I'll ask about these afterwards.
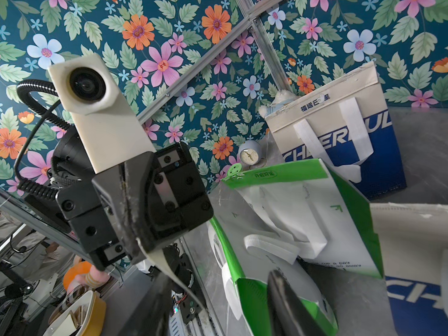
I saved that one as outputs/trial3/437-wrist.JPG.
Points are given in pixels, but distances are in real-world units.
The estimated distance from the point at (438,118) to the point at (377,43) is 22.4 centimeters.
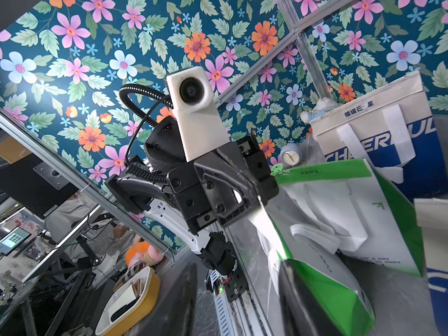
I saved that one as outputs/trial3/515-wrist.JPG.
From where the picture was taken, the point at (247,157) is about 20.0 centimeters away.
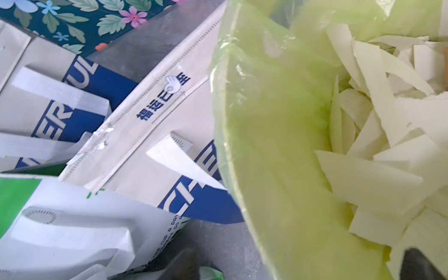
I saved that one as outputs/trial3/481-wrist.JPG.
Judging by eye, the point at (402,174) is 20.7 centimeters from the camera.
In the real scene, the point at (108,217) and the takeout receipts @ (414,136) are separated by 35.2 centimeters, point to point.
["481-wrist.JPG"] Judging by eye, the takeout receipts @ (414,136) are 22.8 centimeters from the camera.
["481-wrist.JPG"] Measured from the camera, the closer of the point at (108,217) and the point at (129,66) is the point at (108,217).
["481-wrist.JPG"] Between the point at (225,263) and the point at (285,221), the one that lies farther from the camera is the point at (225,263).
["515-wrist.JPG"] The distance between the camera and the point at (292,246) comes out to 26.9 centimeters.
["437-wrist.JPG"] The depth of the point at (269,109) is 78.6 centimeters.
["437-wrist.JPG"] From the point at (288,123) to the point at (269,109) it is 39.3 centimeters.
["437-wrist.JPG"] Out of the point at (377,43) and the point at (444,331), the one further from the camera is the point at (377,43).
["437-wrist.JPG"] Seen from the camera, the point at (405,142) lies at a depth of 52.6 centimeters.
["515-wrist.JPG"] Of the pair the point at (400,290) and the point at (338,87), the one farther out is the point at (338,87).
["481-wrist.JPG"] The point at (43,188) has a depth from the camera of 34.2 centimeters.
